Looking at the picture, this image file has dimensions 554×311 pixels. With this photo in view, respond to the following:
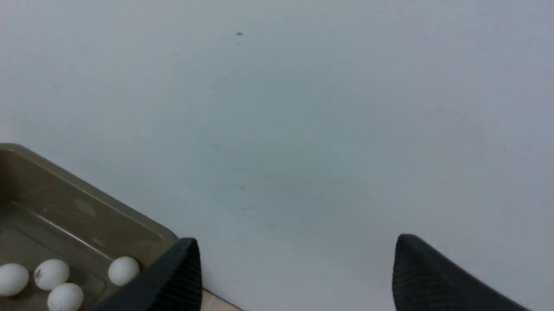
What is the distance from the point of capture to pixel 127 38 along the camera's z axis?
35.0cm

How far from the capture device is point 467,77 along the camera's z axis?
249mm

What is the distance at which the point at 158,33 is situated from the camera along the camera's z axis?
0.33 metres

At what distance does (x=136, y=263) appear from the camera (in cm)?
54.9

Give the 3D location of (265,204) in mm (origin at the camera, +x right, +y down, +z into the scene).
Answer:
(-21, 43, 408)

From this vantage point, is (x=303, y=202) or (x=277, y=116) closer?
(x=277, y=116)

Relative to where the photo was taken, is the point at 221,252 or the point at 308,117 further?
the point at 221,252

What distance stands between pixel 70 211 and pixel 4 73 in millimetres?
202

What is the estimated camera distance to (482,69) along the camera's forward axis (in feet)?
0.80

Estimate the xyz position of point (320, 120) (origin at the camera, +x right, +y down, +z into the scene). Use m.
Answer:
(0.028, -0.034, 0.315)

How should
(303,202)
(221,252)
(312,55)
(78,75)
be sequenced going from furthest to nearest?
1. (221,252)
2. (78,75)
3. (303,202)
4. (312,55)

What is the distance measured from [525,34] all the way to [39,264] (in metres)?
0.60

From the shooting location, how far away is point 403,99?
0.902ft

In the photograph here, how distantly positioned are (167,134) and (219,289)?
268mm

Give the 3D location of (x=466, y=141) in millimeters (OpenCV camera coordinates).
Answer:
(126, -15, 275)

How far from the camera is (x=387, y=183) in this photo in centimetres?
32.5

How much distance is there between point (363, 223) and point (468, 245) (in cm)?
8.9

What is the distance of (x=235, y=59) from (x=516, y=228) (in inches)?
10.04

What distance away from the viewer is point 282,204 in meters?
0.40

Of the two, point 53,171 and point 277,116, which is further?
point 53,171

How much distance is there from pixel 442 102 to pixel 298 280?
0.941 ft

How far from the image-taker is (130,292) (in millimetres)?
85

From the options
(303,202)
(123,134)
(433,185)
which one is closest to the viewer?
(433,185)
